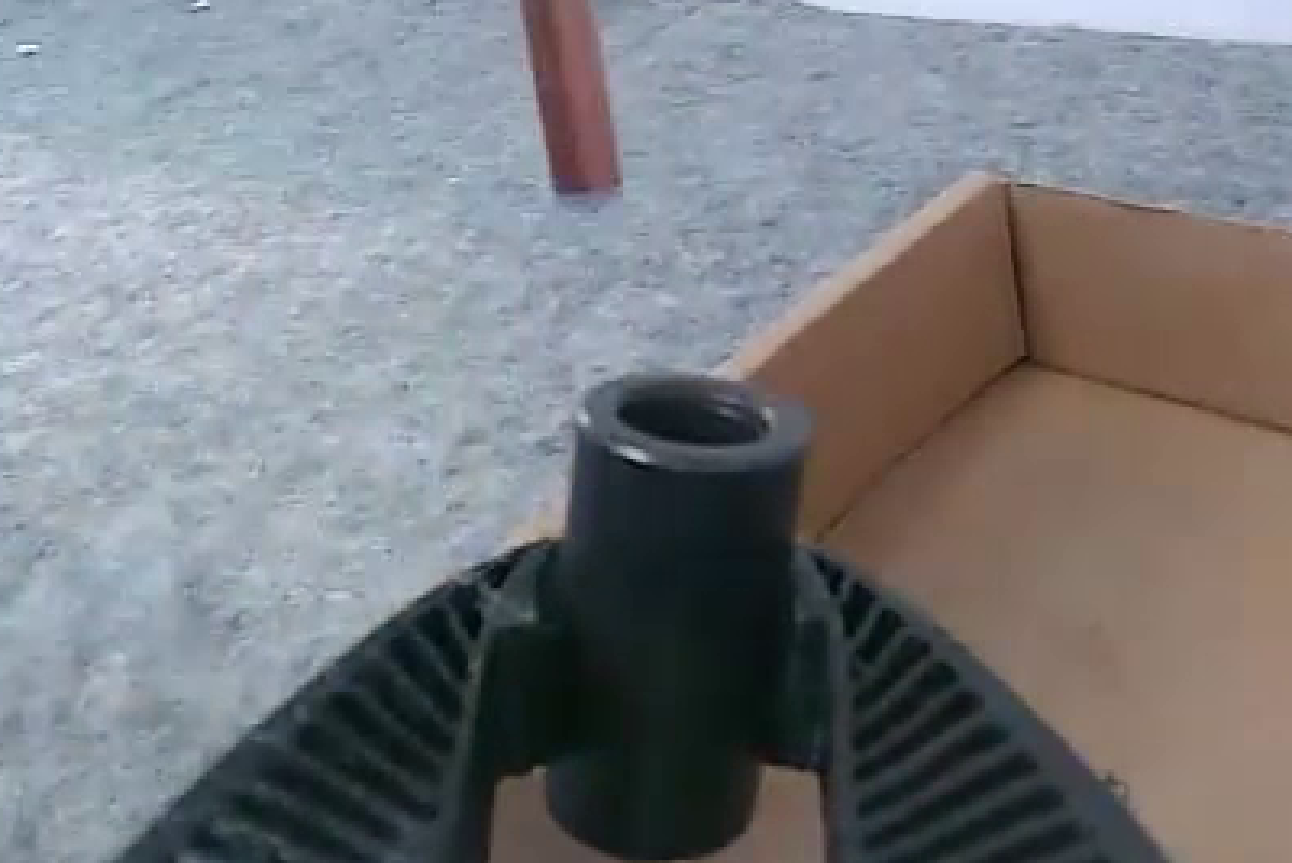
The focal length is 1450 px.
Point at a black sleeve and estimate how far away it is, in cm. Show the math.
Position in the image: (673, 618)
Edge pixels: (646, 862), (695, 376)
Apparent span = √((695 - 646)² + (862 - 376)²) = 488 px
Physical span ≈ 3.8 cm
Depth = focal length × physical span / apparent span = 1450 × 3.8 / 488 = 11.3 cm
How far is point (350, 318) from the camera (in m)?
0.336
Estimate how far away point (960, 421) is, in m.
0.268
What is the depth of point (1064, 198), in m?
0.262
